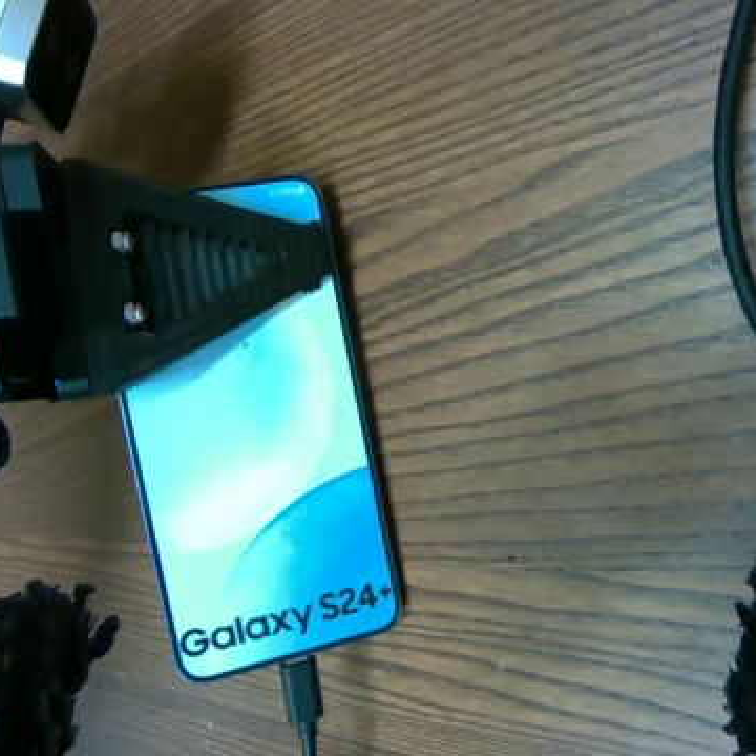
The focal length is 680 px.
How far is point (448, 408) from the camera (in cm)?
22.2
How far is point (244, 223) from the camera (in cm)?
21.2
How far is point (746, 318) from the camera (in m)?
0.169
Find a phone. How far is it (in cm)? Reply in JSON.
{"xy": [248, 427], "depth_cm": 23.1}
